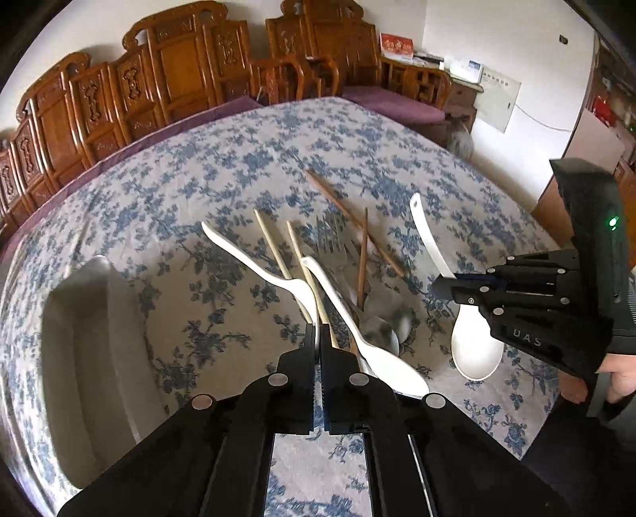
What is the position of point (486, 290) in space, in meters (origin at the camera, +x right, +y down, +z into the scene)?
(0.116, 0.013, 0.139)

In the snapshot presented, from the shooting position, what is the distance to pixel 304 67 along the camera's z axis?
541mm

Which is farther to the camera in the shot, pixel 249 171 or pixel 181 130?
pixel 181 130

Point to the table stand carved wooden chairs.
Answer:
[179, 59]

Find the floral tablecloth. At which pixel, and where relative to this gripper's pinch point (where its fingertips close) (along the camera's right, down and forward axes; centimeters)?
[238,167], offset (-12.1, -19.2, 20.7)

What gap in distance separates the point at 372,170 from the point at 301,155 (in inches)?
4.49

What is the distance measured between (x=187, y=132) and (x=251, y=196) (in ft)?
1.177

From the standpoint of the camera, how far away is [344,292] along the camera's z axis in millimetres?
214

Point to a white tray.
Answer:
[85,358]

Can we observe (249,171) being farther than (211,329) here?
Yes

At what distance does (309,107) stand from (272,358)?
0.588m

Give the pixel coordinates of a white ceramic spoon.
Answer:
(303, 292)

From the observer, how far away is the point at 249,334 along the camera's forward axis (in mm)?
190

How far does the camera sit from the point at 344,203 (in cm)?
28.6

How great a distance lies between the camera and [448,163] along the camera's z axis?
372mm

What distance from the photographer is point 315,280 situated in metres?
0.221

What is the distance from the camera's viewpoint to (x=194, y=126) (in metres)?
0.745

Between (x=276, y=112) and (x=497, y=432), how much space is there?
682mm

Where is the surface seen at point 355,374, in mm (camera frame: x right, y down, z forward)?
(14, 37, 82)

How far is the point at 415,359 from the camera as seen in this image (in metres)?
0.178

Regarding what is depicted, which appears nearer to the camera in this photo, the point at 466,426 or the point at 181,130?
the point at 466,426
